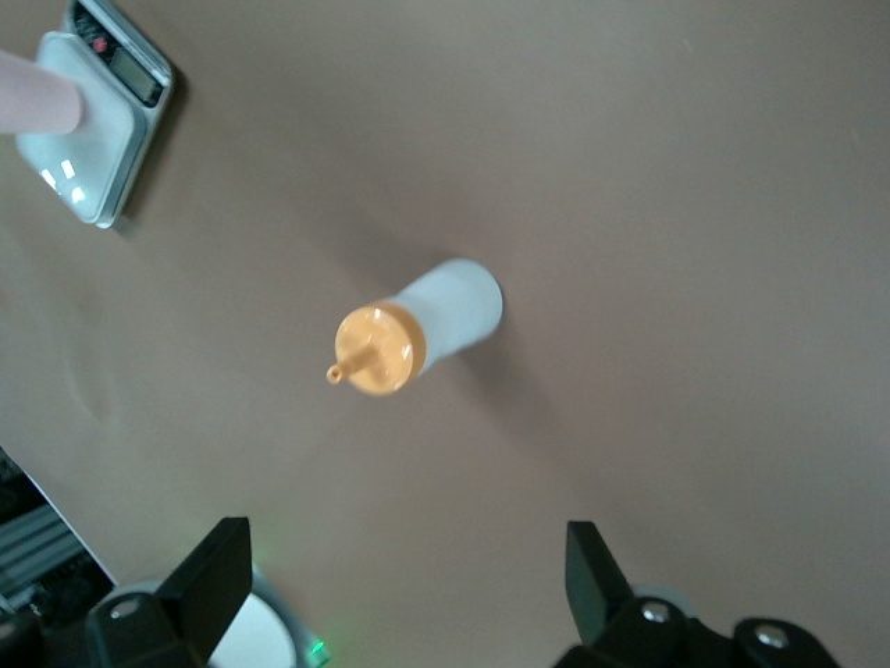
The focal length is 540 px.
Question: fingers -> the ribbed orange nozzle cap located at (378, 344): lateral, vertical, depth, in cm?
Answer: Left: 2.9 centimetres / up: 3.6 centimetres / forward: 16.5 centimetres

